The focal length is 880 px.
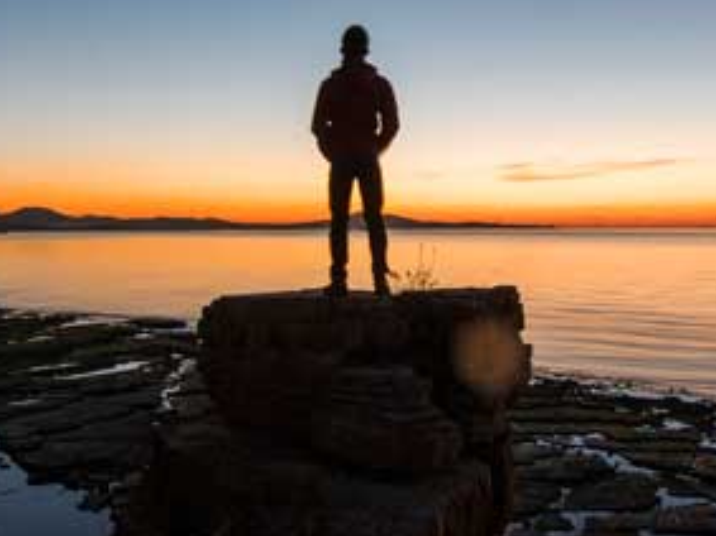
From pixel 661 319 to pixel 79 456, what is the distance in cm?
3513

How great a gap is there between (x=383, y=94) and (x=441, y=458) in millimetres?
3361

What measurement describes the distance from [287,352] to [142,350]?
2731 centimetres

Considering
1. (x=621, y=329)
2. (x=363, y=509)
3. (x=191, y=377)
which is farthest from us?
(x=621, y=329)

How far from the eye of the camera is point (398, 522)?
20.3ft

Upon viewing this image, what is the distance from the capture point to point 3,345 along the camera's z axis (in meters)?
34.8

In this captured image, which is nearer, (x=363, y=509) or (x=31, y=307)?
(x=363, y=509)

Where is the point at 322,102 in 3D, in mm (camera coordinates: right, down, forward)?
(-321, -1547, 8100)

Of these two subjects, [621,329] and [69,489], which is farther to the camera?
[621,329]

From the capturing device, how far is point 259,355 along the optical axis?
797 cm

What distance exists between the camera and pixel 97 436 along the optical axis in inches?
818

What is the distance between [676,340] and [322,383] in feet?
114

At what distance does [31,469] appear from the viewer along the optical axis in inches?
725

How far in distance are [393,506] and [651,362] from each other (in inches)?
1119

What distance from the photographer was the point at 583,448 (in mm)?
20035

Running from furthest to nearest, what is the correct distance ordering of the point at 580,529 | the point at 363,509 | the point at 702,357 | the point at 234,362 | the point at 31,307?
the point at 31,307
the point at 702,357
the point at 580,529
the point at 234,362
the point at 363,509

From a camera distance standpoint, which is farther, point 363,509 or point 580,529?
point 580,529

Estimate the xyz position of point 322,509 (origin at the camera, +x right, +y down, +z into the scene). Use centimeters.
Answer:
(-25, 174, 647)

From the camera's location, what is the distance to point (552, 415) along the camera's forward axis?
23185 millimetres

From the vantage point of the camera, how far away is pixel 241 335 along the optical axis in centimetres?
818

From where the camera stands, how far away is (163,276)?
79201mm

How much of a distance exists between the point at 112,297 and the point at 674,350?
36535 mm

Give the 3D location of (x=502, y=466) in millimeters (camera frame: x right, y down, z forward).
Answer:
(1256, 1706, 7687)
